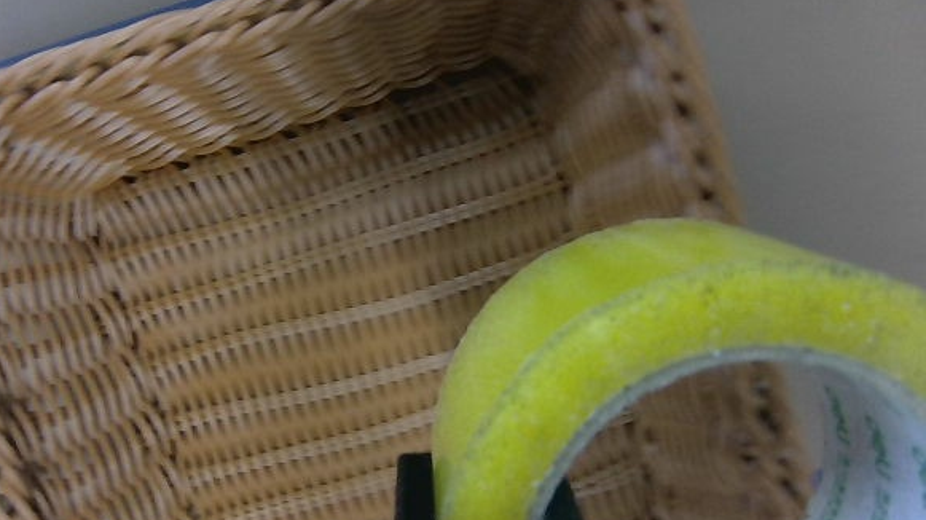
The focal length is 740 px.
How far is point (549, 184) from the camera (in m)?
0.283
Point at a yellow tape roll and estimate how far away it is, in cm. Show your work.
Position in the image: (633, 307)
Edge pixels: (437, 484), (868, 272)
Size in the image = sqrt((868 - 437)^2 + (484 - 272)^2) = 480 px
True size: about 8.4 cm
Distance from the camera = focal length * true size / size in the image = 740 * 8.4 / 480 = 12.9 cm
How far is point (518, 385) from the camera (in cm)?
13.1
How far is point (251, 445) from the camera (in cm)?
29.5
